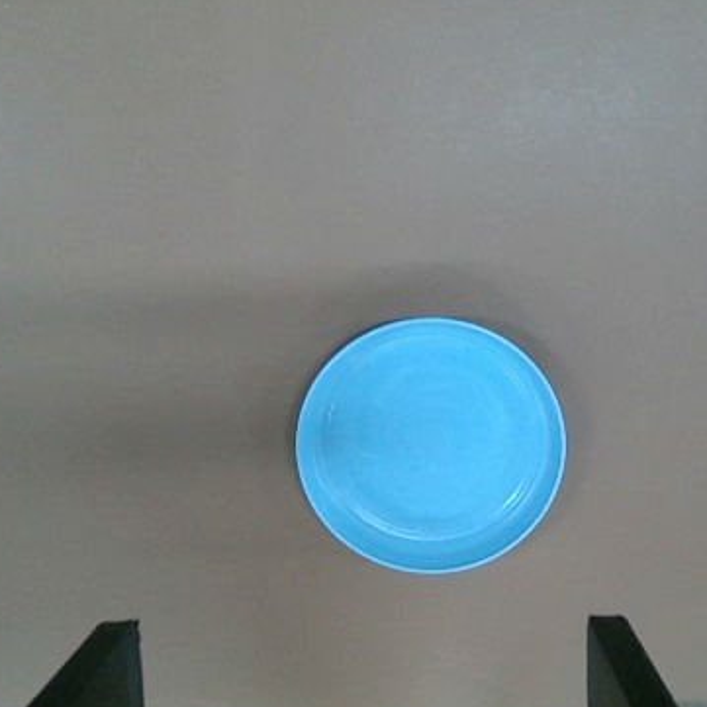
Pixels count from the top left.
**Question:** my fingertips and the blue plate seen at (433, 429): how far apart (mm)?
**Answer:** ~411 millimetres

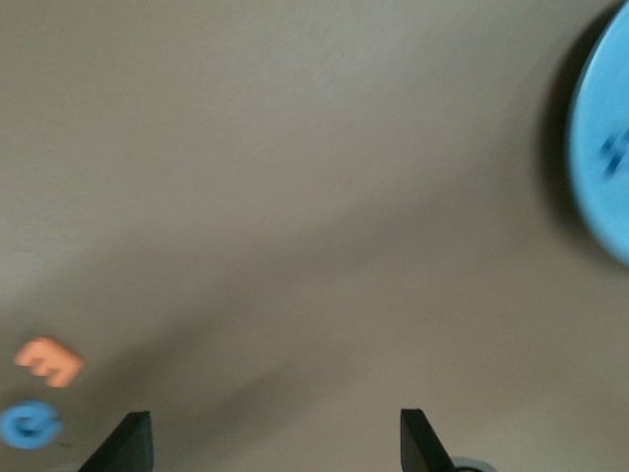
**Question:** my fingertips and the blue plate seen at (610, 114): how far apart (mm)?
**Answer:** ~287 millimetres

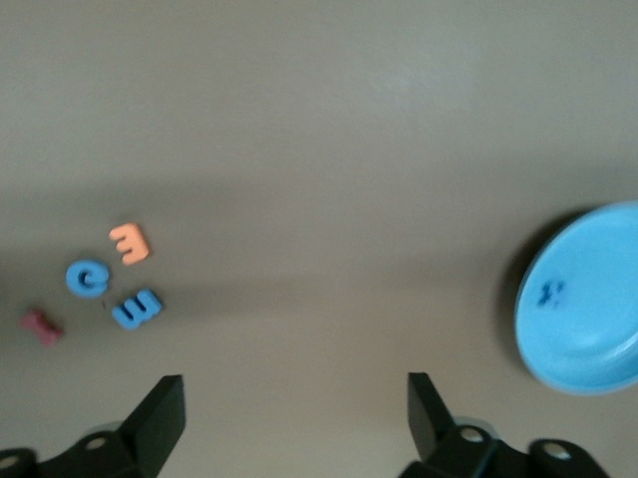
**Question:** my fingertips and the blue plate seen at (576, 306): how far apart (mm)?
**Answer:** ~358 millimetres

